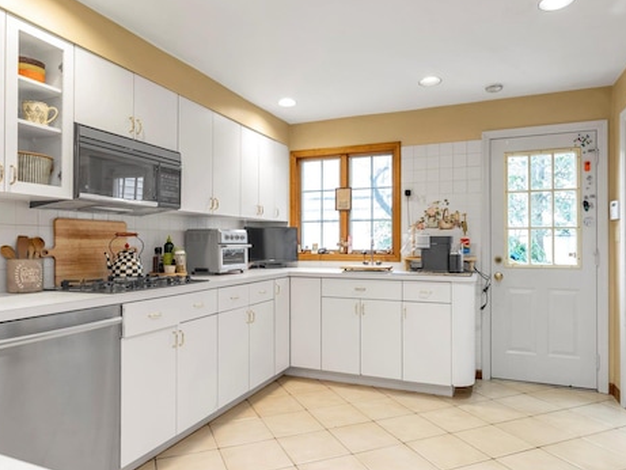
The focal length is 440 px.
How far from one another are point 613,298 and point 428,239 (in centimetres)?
146

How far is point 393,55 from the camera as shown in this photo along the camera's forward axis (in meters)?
2.92

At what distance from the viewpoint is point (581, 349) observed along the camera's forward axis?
3.56 meters

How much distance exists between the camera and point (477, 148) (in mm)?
3872

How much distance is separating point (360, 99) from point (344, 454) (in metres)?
2.77

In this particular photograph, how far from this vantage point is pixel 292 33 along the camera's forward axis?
8.56ft

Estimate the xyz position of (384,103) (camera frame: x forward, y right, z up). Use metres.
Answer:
(3.95, 0.65, 1.18)

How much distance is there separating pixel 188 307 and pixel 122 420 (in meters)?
0.66

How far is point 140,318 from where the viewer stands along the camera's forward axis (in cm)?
218

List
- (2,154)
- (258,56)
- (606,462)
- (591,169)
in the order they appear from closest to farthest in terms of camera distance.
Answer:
(2,154)
(606,462)
(258,56)
(591,169)

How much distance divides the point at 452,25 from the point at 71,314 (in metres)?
2.48

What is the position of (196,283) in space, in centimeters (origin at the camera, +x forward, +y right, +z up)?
(262, -70, -29)

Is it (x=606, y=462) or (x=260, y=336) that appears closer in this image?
(x=606, y=462)

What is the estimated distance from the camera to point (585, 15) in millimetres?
2410

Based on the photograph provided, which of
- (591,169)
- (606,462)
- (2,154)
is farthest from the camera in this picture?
(591,169)

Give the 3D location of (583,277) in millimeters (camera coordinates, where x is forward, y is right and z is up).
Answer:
(3562, 2173, -342)

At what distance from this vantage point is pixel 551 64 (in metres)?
3.07

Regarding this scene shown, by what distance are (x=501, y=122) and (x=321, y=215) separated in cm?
187

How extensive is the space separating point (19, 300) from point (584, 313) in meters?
3.84

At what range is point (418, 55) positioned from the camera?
2.92 meters

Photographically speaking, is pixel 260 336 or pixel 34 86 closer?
pixel 34 86

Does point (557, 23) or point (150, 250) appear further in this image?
point (150, 250)

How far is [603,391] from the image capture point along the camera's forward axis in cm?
347
